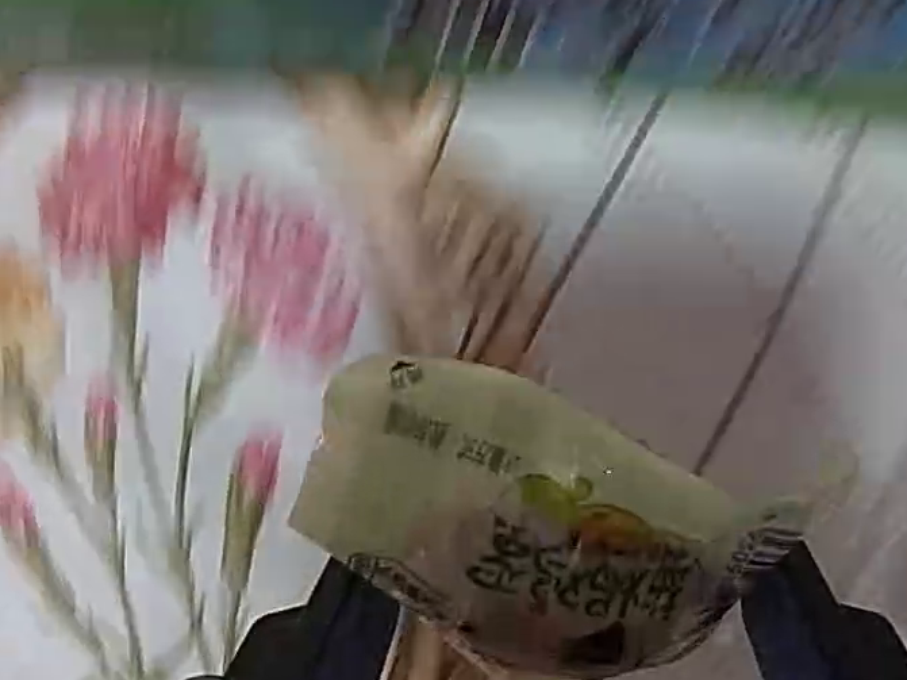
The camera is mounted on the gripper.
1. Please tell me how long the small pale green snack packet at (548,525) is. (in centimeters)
Around 6 centimeters, longest side.
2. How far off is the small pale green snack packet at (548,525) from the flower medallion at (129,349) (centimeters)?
That's roughly 15 centimeters.
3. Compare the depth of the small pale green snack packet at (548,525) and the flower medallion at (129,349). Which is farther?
That's the flower medallion.
